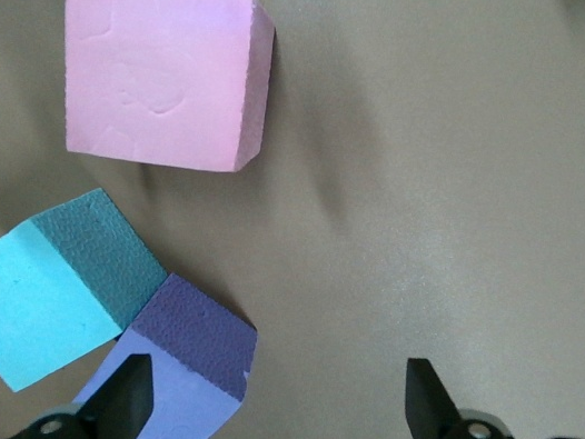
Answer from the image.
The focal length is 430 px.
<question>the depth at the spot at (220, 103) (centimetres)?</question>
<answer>15.2</answer>
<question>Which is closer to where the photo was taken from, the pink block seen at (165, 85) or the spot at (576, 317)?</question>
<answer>pink block seen at (165, 85)</answer>
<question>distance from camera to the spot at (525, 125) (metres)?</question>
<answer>0.204</answer>
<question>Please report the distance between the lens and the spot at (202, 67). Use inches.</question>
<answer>5.9</answer>
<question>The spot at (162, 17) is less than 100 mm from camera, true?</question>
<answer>No</answer>
